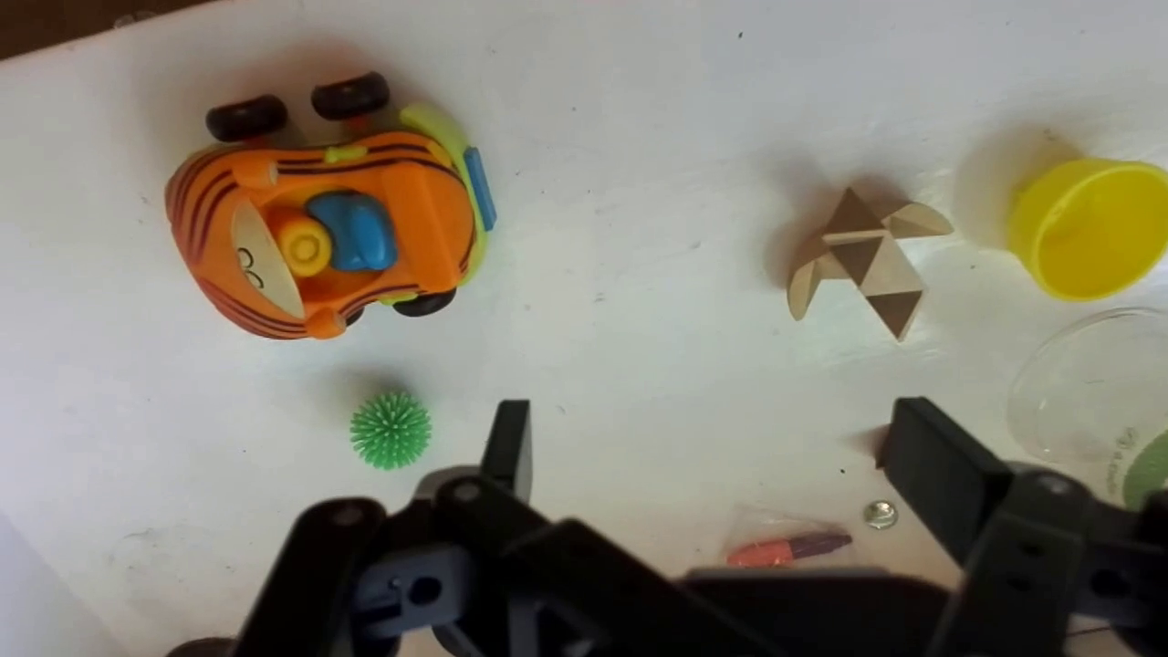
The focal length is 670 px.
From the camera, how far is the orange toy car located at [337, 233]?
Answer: I'd estimate 25.3 centimeters.
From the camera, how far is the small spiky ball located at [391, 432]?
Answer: I'd estimate 32.3 centimeters.
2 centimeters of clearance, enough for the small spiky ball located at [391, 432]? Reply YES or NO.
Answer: NO
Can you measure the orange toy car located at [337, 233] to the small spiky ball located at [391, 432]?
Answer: Best guess: 11.1 centimeters.
